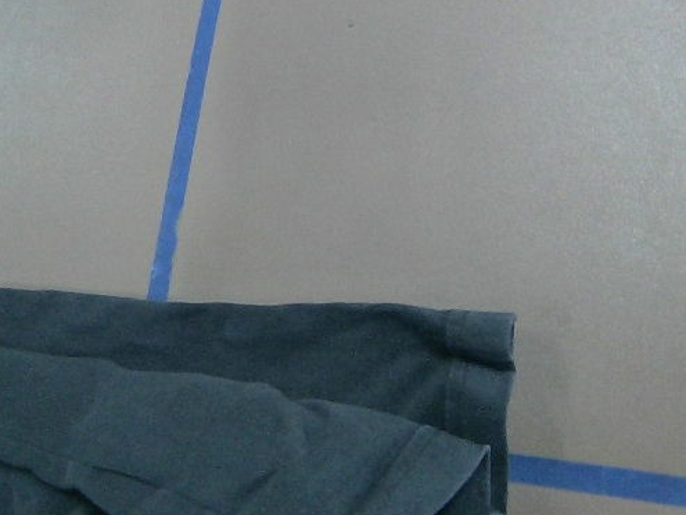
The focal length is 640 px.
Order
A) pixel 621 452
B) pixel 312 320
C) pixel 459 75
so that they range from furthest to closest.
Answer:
1. pixel 459 75
2. pixel 312 320
3. pixel 621 452

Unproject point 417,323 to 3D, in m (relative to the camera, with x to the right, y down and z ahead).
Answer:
(0.028, 0.025, 0.245)

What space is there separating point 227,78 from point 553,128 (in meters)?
0.150

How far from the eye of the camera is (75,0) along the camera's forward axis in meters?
0.335

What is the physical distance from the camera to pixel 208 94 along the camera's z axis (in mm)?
302

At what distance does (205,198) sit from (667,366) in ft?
0.646

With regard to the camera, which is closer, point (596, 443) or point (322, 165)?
point (596, 443)

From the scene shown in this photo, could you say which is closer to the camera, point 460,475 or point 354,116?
point 460,475

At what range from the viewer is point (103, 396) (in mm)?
257

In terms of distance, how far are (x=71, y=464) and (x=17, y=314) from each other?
0.080 metres

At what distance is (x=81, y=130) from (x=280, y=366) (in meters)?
0.159

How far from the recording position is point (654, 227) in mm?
245

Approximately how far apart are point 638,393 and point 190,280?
182 millimetres

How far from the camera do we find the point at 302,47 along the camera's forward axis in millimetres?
298

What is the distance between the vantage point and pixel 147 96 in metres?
0.309

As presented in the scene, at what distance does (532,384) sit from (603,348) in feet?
0.094

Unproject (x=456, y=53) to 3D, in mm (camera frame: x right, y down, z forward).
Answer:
(50, -90, 282)

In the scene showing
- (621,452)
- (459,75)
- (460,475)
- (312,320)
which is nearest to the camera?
(460,475)

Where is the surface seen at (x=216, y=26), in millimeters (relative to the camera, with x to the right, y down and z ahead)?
(-62, -114, 312)

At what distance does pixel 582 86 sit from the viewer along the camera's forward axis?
266 millimetres

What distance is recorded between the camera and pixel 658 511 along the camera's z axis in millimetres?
221

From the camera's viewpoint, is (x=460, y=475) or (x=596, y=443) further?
(x=596, y=443)

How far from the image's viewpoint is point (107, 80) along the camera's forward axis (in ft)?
1.038
